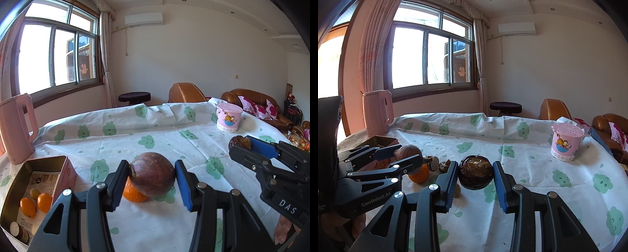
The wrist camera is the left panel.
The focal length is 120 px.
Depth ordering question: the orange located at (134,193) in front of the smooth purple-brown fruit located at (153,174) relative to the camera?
Nope
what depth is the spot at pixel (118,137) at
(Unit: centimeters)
It's 34.3 cm away.
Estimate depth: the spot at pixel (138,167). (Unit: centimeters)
Its depth is about 10.5 cm.
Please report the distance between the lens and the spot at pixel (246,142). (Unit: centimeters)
It's 11.1 cm away.
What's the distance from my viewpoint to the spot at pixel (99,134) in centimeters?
Roughly 34.9 cm from the viewpoint.
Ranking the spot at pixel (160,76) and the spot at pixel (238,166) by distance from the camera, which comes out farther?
The spot at pixel (160,76).
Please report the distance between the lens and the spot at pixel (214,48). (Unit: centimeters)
That's 180.6 cm.
